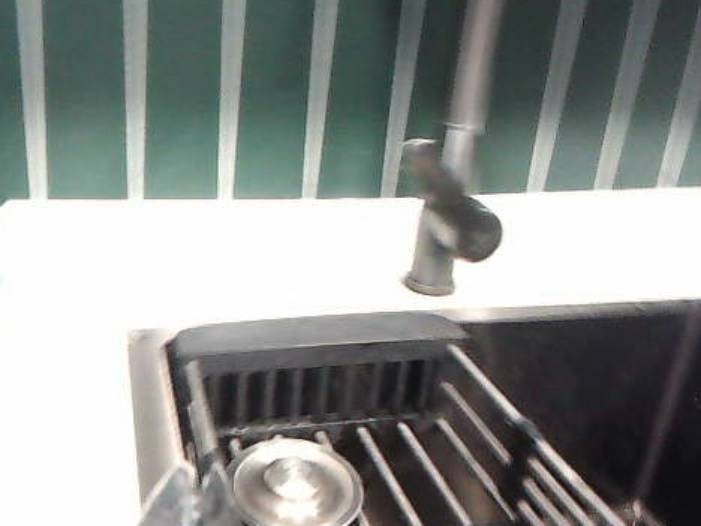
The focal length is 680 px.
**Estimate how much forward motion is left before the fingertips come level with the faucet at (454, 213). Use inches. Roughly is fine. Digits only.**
14

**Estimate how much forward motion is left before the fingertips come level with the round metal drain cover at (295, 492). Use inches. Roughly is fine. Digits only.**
9

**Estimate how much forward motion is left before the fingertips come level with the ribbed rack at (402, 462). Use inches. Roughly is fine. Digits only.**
11

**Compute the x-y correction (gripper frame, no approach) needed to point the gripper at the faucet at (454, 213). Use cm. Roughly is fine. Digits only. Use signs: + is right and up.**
14, -15

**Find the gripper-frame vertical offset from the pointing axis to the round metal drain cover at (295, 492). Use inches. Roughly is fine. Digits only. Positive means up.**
-10

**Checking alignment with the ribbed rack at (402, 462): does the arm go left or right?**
right

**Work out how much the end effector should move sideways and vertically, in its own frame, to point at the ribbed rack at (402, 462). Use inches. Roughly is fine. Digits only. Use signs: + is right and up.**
4, -12

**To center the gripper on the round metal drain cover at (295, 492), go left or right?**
right

